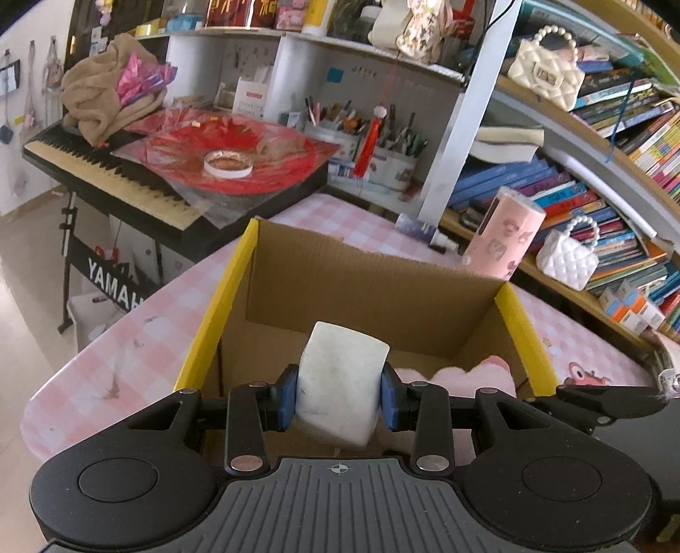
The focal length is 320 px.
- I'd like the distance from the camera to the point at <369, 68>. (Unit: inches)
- 27.0 in
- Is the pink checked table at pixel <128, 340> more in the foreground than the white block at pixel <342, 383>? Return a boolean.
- false
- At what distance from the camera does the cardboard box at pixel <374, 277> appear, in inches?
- 10.6 in
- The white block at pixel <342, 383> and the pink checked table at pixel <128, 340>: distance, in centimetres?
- 23.6 cm
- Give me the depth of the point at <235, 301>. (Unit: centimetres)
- 21.4 cm
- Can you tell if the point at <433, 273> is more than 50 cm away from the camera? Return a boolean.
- false
